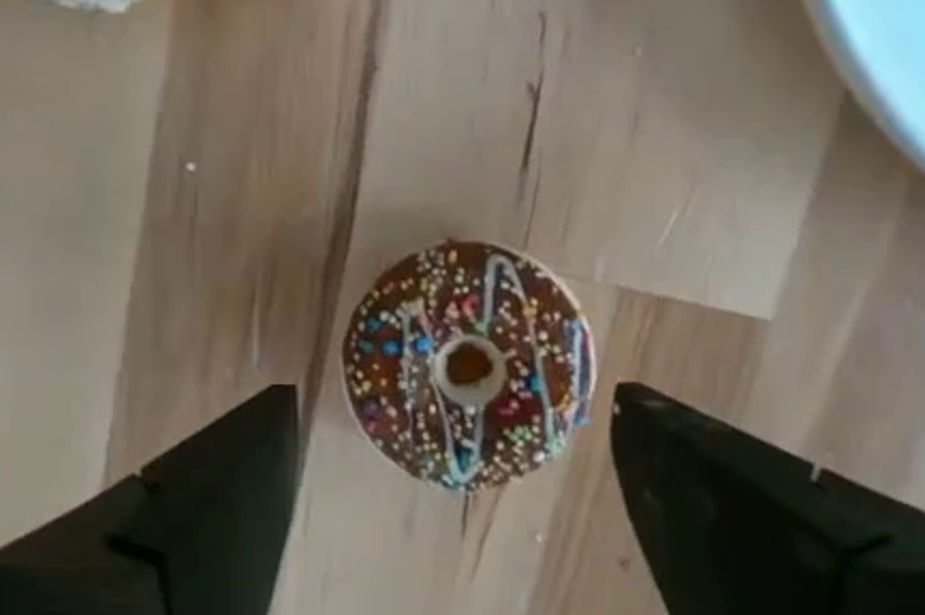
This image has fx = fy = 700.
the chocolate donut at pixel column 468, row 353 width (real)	4 centimeters.
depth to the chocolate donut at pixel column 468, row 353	13 centimeters.
